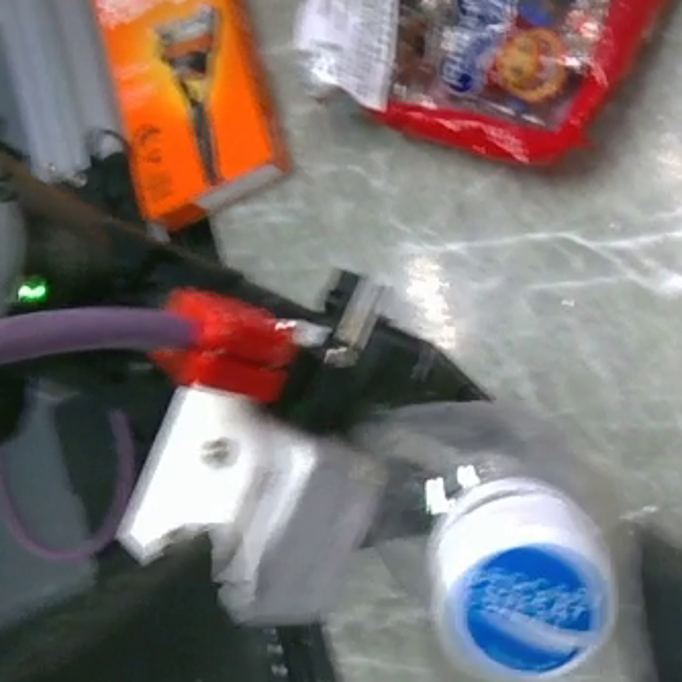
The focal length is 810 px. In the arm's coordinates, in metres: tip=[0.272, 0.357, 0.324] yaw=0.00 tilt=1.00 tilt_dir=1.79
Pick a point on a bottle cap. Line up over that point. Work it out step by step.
Bottle cap: at (523, 576)
Where the gripper would land: (425, 544)
Gap right in the picture ≈ 0.020 m
Gap up in the picture ≈ -0.005 m
Picture right, in the arm's axes = (cos(yaw), sin(yaw)) = (cos(0.00), sin(0.00)) = (1.000, 0.000)
Picture up, in the arm's axes = (-sin(yaw), cos(yaw)) = (0.000, 1.000)
Move = gap right × picture right + gap up × picture up = 0.020 × (1.000, 0.000) + (-0.005) × (0.000, 1.000) = (0.020, -0.005) m
Goal = tip + move = (0.272, 0.357) + (0.020, -0.005) = (0.292, 0.352) m
Distance to move = √(0.020² + (-0.005)²) = 0.021 m
Lined up before the move (within 0.02 m)? 0.021 ≥ 0.02, so no
